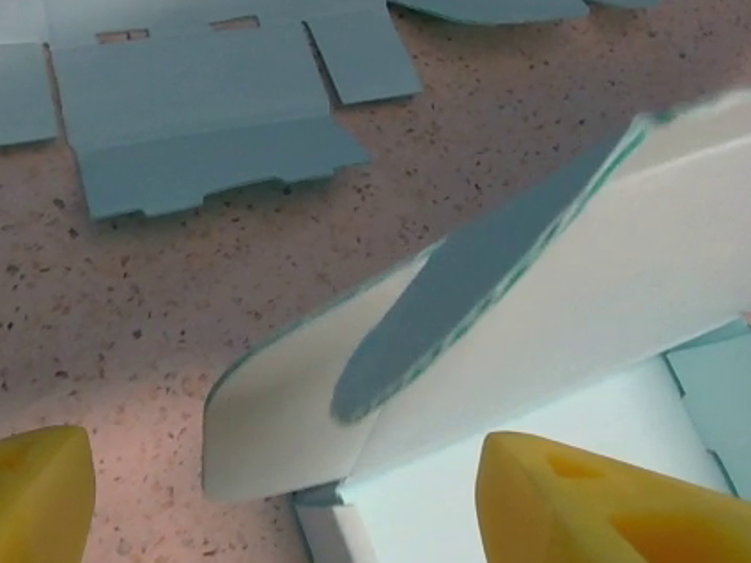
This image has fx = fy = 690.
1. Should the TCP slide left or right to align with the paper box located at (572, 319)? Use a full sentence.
Compared with the jaws, the paper box is off to the right.
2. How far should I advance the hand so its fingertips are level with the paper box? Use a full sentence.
The along-axis distance from the fingertips to the paper box works out to 5.7 centimeters.
